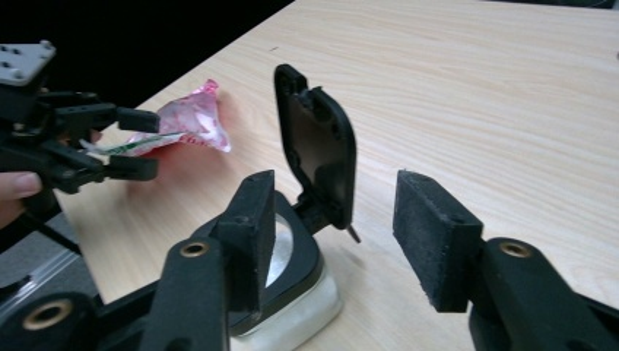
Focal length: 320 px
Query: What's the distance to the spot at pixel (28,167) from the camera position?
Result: ~250 millimetres
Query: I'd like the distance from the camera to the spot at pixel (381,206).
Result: ~279 millimetres
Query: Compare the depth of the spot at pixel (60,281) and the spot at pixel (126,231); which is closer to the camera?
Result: the spot at pixel (126,231)
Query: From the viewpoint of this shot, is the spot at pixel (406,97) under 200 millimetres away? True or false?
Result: false
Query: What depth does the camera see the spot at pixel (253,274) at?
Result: ~74 millimetres
